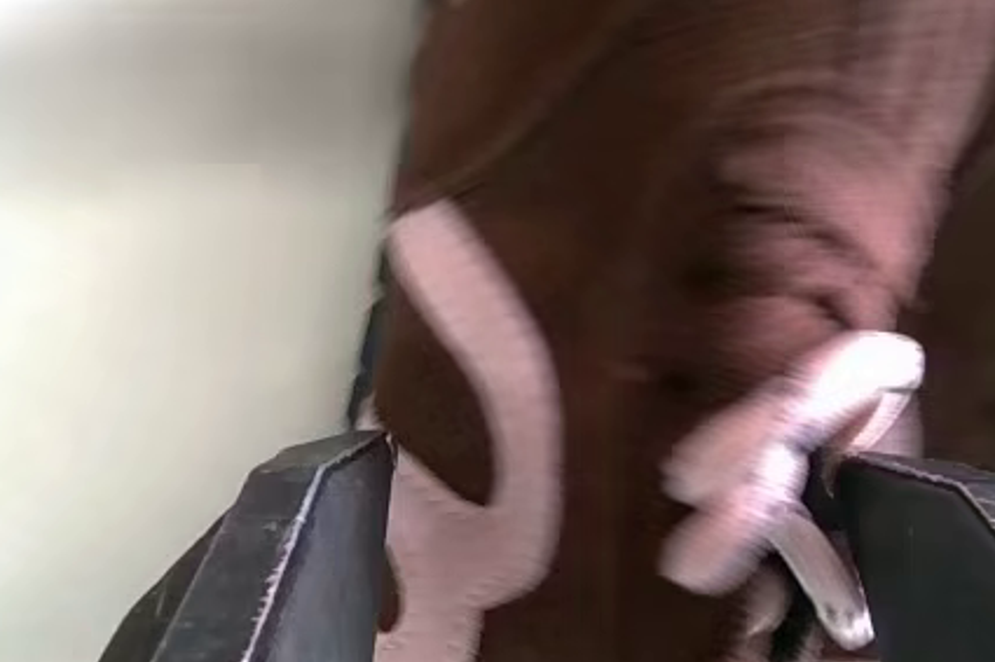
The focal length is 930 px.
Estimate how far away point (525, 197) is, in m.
0.100
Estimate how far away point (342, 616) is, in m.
0.081
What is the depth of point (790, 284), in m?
0.090
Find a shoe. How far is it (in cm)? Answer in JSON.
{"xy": [703, 76], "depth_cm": 9.0}
